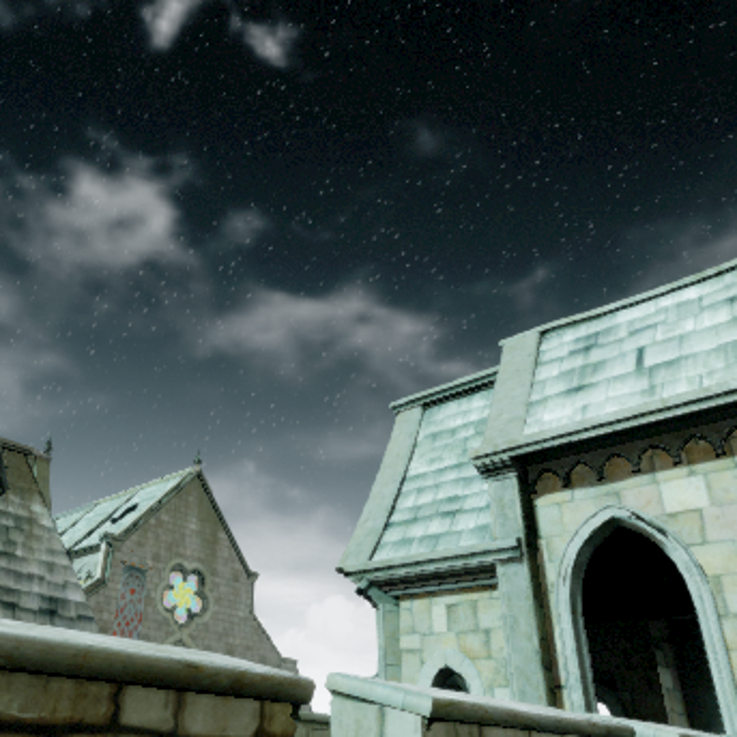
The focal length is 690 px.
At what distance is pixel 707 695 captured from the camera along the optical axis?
15.6 m

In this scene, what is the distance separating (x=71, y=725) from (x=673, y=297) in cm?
1257

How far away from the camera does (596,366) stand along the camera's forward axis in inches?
490

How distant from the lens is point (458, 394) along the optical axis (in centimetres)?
1623

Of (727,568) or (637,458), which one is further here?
(637,458)

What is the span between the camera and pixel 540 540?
1181 centimetres

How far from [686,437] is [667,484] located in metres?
0.75

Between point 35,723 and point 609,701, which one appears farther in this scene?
point 609,701

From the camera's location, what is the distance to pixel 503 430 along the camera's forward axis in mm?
12381

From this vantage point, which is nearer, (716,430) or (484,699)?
(484,699)

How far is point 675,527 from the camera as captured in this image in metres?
10.7

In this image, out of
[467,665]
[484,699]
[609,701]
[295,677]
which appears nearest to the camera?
[295,677]

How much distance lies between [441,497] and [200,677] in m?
11.8

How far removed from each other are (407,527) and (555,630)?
3.40 metres

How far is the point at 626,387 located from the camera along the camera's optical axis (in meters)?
11.5

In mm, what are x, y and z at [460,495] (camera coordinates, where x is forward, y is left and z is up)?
(13574, -1644, -2438)

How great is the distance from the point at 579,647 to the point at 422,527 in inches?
135

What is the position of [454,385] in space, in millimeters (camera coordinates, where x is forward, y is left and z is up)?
(16162, -1817, -414)

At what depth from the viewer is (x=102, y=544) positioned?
38358 millimetres

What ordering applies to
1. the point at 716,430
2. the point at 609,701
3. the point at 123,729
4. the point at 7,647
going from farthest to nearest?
1. the point at 609,701
2. the point at 716,430
3. the point at 123,729
4. the point at 7,647

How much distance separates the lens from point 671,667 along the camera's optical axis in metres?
15.8

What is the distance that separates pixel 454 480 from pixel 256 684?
38.8 ft

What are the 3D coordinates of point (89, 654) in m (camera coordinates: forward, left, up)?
(1.97, 0.85, -0.87)
